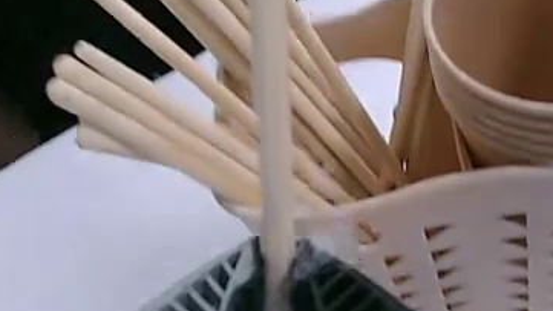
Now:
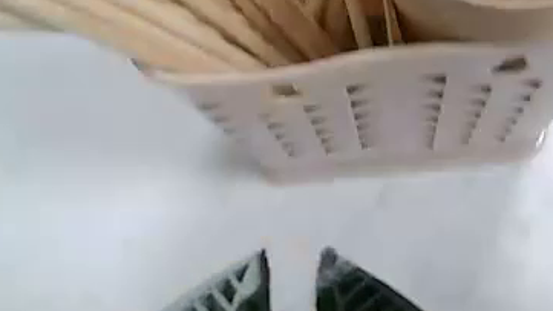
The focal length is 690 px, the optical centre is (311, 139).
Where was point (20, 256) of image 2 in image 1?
out of view
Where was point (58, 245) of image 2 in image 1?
out of view
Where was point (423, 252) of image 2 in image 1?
out of view
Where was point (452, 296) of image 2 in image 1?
out of view
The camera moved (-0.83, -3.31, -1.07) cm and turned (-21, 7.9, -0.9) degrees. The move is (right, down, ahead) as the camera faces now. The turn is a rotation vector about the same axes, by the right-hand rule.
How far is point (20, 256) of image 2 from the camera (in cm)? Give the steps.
Same point in image 1: out of view, so can't triangulate
Depth ≈ 35.0 cm
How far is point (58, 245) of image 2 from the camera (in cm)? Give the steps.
Same point in image 1: out of view, so can't triangulate
Depth ≈ 34.8 cm
